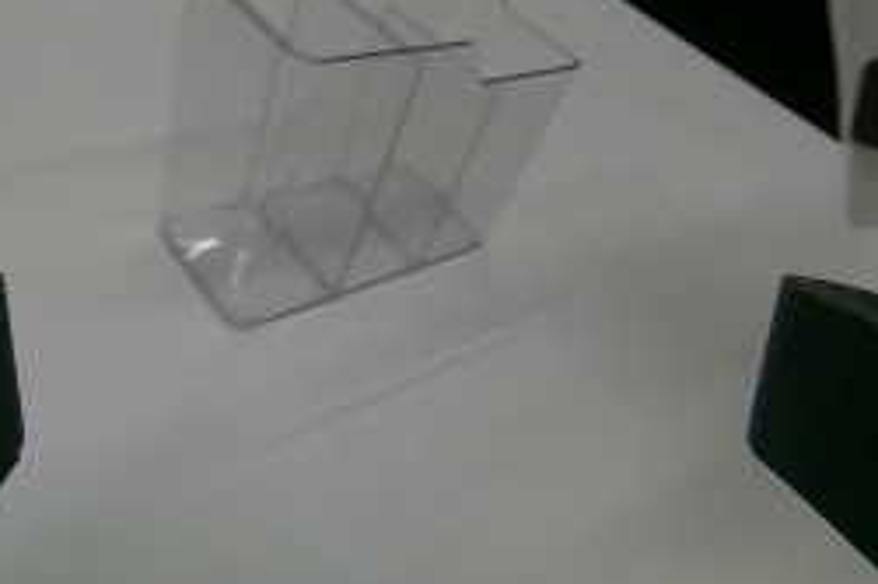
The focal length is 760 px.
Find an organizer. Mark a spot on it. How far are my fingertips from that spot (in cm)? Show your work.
Where the fingertips would meet: at (403, 307), depth: about 11.2 cm
Organizer: at (376, 85), depth: about 20.4 cm
Ahead = object depth - fingertip depth = 20.4 - 11.2 = 9.2 cm
Right of the fingertips: about 0.1 cm
Down from the fingertips: about -5.8 cm
Distance = sqrt(ahead^2 + right^2 + down^2) = sqrt(9.2^2 + 0.1^2 + (-5.8)^2) = 10.9 cm
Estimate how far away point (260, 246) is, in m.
0.229
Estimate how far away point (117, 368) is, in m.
0.232
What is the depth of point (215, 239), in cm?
24.3
